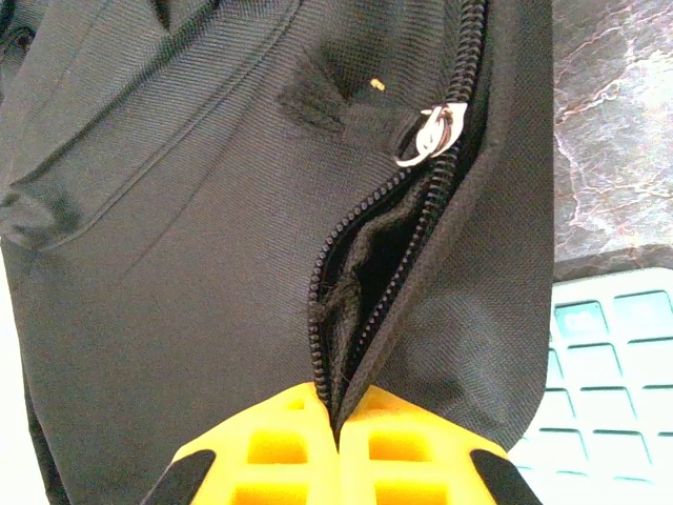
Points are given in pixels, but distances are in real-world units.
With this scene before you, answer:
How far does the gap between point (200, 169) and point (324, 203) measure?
6.4 centimetres

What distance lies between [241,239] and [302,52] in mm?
82

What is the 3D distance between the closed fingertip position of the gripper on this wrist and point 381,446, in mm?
22

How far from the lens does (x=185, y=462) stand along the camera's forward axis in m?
0.061

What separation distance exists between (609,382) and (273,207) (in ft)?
0.500

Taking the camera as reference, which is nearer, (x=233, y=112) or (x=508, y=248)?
(x=508, y=248)

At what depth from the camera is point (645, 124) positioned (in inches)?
5.89

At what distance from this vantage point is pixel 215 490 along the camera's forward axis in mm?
55

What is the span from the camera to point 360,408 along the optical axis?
0.081 meters

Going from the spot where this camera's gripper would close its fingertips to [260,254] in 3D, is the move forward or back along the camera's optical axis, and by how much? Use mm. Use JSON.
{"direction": "forward", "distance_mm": 86}

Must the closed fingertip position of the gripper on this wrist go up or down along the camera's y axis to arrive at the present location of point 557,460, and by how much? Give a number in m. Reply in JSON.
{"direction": "down", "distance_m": 0.058}

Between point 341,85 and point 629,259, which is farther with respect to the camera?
point 629,259

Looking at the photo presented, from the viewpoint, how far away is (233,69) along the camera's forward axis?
15.9cm

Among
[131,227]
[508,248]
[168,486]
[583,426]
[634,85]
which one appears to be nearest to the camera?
[168,486]

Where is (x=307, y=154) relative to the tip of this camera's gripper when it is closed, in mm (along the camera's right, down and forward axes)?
(-13, -72, 65)

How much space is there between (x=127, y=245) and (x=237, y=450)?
185mm

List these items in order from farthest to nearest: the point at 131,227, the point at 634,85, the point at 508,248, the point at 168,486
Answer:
the point at 131,227, the point at 634,85, the point at 508,248, the point at 168,486

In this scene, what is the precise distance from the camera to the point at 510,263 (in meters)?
0.128

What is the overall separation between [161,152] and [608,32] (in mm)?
189

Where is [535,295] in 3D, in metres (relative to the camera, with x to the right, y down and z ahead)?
(0.061, 0.014, 0.128)

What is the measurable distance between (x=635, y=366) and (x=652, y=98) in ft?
0.328

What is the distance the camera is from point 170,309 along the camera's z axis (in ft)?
0.699

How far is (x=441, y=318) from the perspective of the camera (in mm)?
136

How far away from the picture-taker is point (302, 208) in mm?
164

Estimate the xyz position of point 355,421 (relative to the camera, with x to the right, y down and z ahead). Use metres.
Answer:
(0.003, 0.032, 0.075)

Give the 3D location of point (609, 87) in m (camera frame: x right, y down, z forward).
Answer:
(0.102, -0.061, 0.154)

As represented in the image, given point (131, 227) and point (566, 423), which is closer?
point (566, 423)
